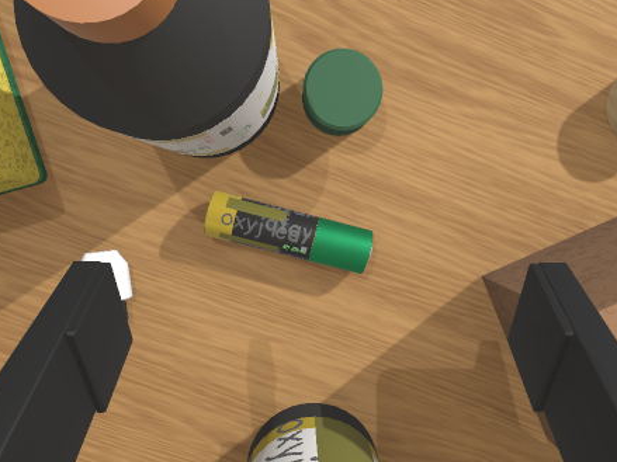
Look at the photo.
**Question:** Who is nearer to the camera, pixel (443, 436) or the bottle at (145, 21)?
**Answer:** The bottle at (145, 21).

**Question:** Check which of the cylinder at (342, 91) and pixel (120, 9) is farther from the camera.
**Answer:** The cylinder at (342, 91).

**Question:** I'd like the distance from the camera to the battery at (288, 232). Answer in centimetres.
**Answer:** Approximately 21.1 centimeters.

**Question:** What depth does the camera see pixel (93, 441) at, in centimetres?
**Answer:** Approximately 23.3 centimeters.

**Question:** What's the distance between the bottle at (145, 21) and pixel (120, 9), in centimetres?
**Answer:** Approximately 0.8 centimeters.

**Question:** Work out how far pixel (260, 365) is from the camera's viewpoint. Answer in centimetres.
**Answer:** Approximately 23.3 centimeters.

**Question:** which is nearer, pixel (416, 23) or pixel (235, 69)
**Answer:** Pixel (235, 69).

